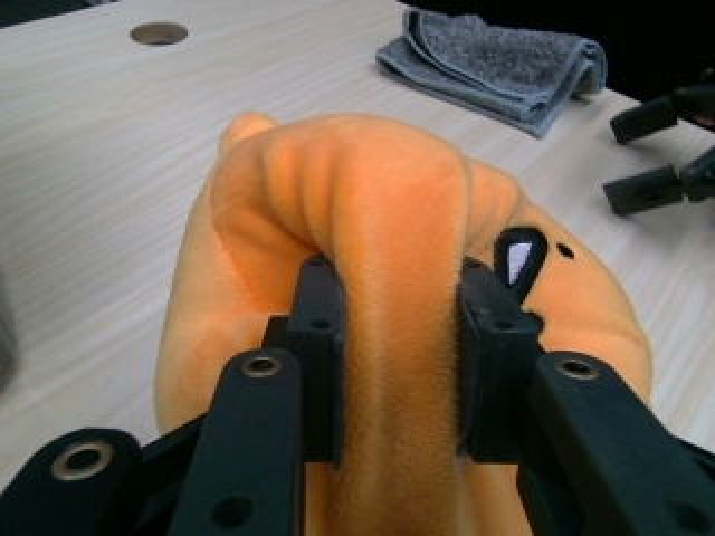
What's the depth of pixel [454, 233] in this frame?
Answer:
roughly 95 mm
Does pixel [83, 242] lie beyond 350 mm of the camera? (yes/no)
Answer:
no
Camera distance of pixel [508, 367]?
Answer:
roughly 77 mm
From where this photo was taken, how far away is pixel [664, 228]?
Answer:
roughly 316 mm
